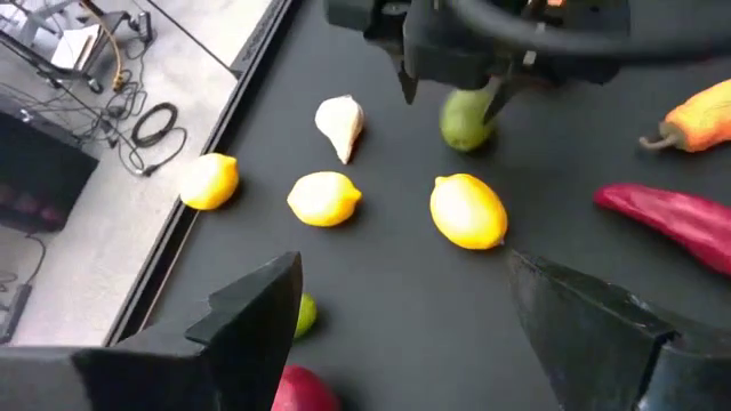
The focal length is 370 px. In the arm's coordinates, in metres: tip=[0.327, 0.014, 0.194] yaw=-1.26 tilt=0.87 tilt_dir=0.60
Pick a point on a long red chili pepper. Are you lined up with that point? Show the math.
Long red chili pepper: at (691, 218)
Where the gripper would land if lowered vertically: (467, 349)
Error right in the image ≈ 0.155 m
Error up in the image ≈ 0.070 m
Image right, in the arm's axes = (cos(yaw), sin(yaw)) = (cos(-1.26), sin(-1.26)) = (0.306, -0.952)
Image up, in the arm's axes = (-sin(yaw), cos(yaw)) = (0.952, 0.306)
Move = error right · image right + error up · image up = 0.155 · (0.306, -0.952) + 0.070 · (0.952, 0.306) = (0.114, -0.126) m
Target = tip + move = (0.327, 0.014) + (0.114, -0.126) = (0.441, -0.112) m
Length of the move = √(0.114² + (-0.126)²) = 0.170 m
Lined up (within 0.02 m)? 0.170 ≥ 0.02, so no
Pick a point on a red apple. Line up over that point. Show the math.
Red apple: at (305, 394)
Where the gripper would land if lowered vertically: (467, 349)
Error right in the image ≈ -0.106 m
Error up in the image ≈ -0.031 m
Image right, in the arm's axes = (cos(yaw), sin(yaw)) = (cos(-1.26), sin(-1.26)) = (0.306, -0.952)
Image up, in the arm's axes = (-sin(yaw), cos(yaw)) = (0.952, 0.306)
Move = error right · image right + error up · image up = -0.106 · (0.306, -0.952) + (-0.031) · (0.952, 0.306) = (-0.062, 0.091) m
Target = tip + move = (0.327, 0.014) + (-0.062, 0.091) = (0.265, 0.105) m
Length of the move = √((-0.062)² + 0.091²) = 0.110 m
Lined up before the move (within 0.02 m)? 0.110 ≥ 0.02, so no
